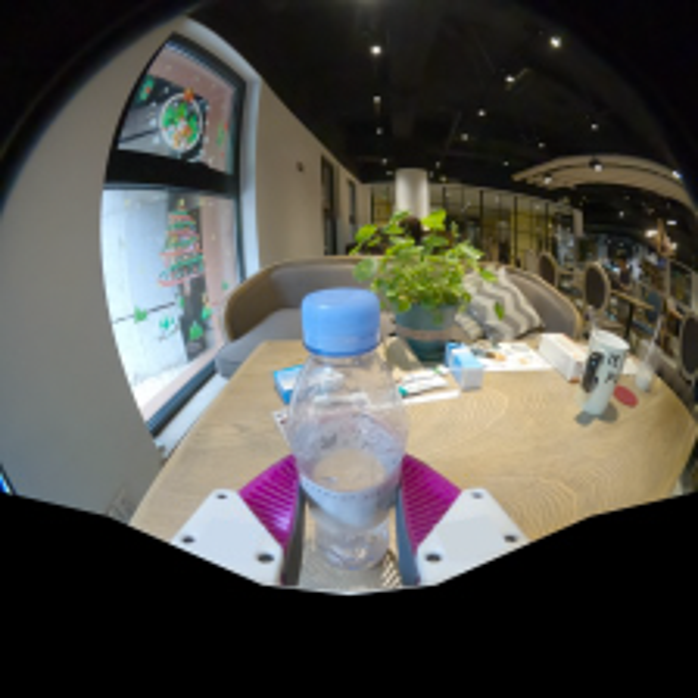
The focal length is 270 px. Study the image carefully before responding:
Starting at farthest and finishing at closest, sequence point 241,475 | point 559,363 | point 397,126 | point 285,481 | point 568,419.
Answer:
point 397,126, point 559,363, point 568,419, point 241,475, point 285,481

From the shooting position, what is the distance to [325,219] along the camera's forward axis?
381.6 cm

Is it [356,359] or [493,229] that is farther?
[493,229]

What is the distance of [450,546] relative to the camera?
0.208 ft

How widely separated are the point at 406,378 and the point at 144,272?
1047 mm

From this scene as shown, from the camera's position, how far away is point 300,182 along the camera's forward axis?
7.871ft

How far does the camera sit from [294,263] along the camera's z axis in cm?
152.1

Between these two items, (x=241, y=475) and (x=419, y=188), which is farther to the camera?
(x=419, y=188)

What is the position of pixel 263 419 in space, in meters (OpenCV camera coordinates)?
(-0.129, 0.106, 0.378)

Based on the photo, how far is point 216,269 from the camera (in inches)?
54.96

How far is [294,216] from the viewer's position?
2.33m

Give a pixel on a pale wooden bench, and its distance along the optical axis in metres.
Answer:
[515, 437], 0.307 metres

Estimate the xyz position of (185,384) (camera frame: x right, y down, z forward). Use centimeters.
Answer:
(-77.4, 17.5, 109.8)

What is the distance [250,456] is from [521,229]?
23.381 ft

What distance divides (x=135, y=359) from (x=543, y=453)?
120.0 cm

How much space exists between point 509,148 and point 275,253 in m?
4.41

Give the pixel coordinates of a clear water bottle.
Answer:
(347, 422)

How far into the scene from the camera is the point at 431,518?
8.1cm

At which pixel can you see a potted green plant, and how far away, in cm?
(415, 275), 47.4 cm

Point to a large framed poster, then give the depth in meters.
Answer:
(163, 235), 0.899 meters

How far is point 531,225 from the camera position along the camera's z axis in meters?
5.05
